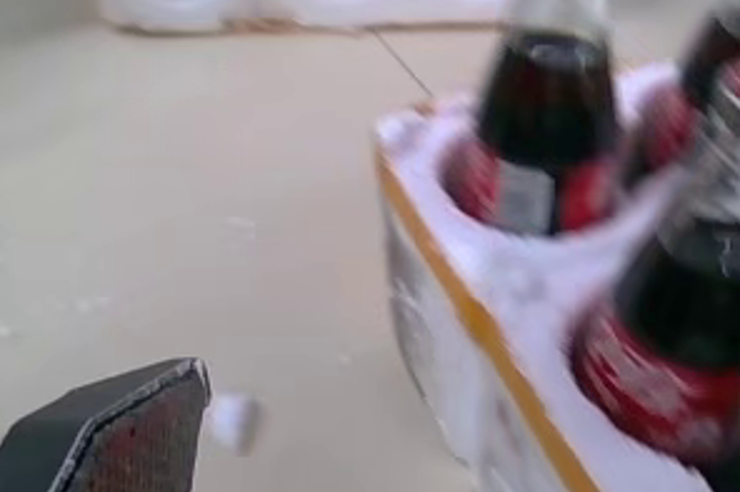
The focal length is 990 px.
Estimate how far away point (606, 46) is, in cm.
29.4
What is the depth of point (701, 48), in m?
0.324
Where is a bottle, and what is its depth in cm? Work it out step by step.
Position in the image: (673, 350)
Edges: (660, 448), (736, 63)
Size in the image = sqrt((736 - 660)^2 + (448 - 63)^2) = 392 px
Actual size ≈ 9.7 cm
Depth = focal length * actual size / size in the image = 990 * 9.7 / 392 = 24.5 cm
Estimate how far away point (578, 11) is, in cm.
27.7
